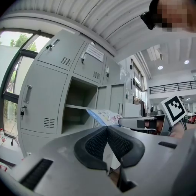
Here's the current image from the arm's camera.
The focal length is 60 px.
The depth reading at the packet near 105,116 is 15 cm.
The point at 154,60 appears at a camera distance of 276 cm.
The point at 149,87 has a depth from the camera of 446 cm.
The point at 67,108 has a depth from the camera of 72 cm.
